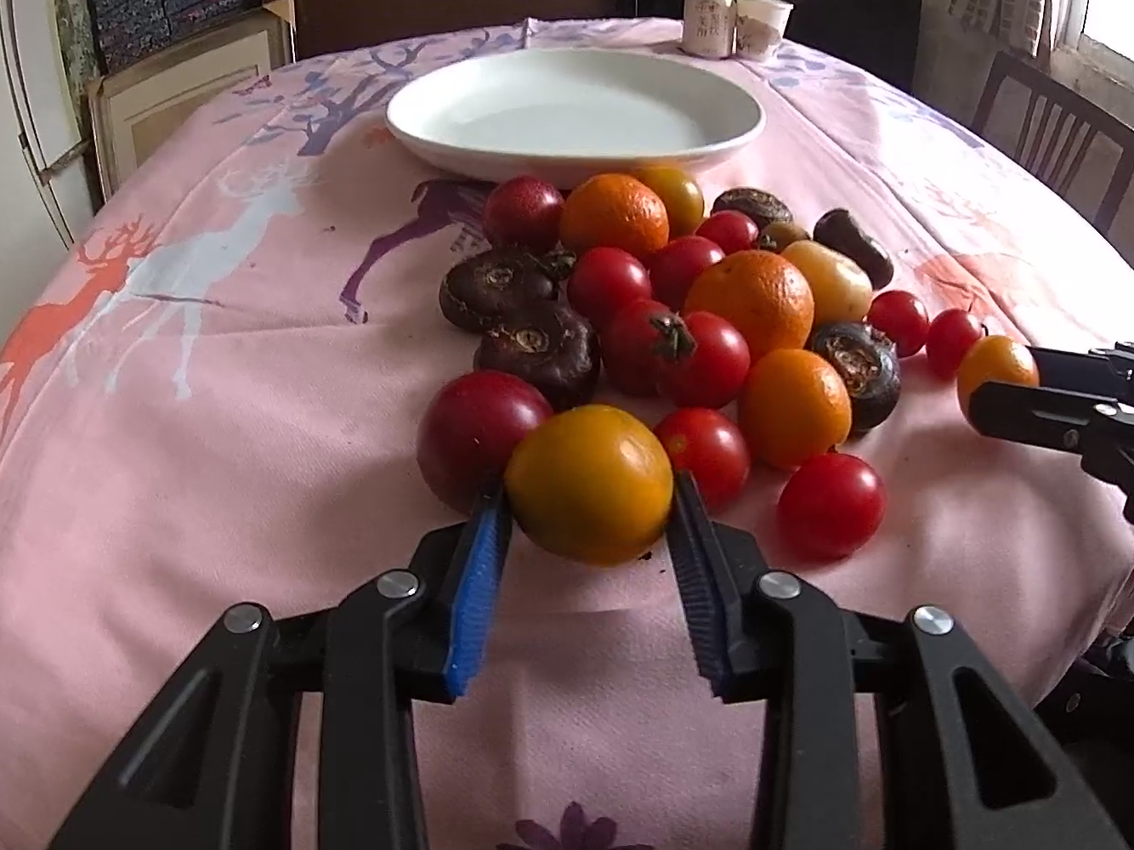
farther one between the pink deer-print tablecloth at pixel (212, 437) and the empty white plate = The empty white plate
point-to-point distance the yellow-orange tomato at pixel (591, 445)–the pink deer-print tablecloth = 15.1 cm
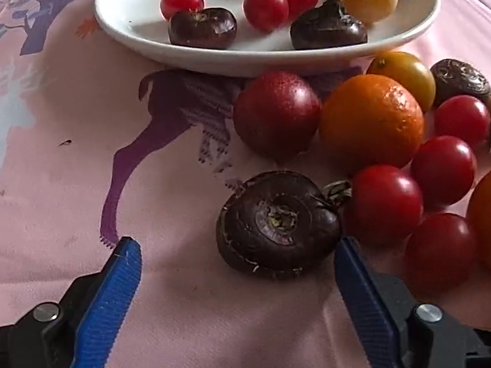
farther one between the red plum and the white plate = The white plate
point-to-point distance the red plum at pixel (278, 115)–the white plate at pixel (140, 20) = 15.8 cm
